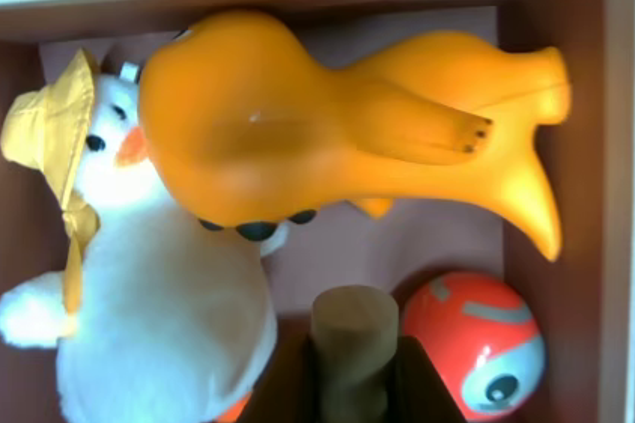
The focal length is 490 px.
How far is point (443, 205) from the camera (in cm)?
22.3
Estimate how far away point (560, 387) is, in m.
0.187
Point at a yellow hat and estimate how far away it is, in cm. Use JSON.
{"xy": [50, 113], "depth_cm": 15.5}
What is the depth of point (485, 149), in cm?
15.2
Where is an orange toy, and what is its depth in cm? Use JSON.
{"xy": [285, 136], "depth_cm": 14.0}
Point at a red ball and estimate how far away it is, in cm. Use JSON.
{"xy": [468, 318], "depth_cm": 18.4}
